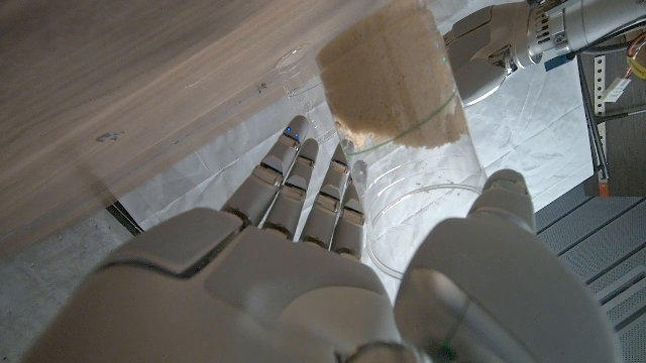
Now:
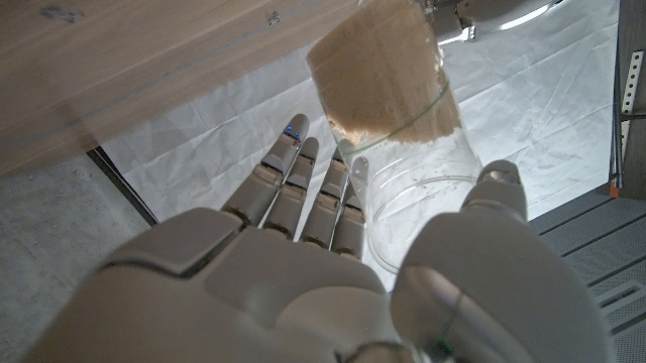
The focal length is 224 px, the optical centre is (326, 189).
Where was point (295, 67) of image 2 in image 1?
[285, 109]
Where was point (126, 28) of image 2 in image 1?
[150, 128]
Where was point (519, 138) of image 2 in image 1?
[500, 145]
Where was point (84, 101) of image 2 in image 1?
[112, 176]
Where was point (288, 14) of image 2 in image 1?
[274, 80]
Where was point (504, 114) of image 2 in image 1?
[482, 125]
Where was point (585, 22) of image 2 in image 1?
hidden
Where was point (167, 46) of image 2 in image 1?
[178, 128]
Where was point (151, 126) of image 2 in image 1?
[162, 177]
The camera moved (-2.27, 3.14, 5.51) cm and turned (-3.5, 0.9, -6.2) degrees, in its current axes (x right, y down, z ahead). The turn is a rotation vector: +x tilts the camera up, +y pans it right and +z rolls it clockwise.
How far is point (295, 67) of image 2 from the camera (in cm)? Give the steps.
Same point in image 1: (285, 109)
Lens distortion: small, but non-square pixels can throw off triangulation
Depth ≈ 61.8 cm
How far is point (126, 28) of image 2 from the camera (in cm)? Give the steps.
Same point in image 1: (150, 128)
Lens distortion: small, but non-square pixels can throw off triangulation
Depth ≈ 21.2 cm
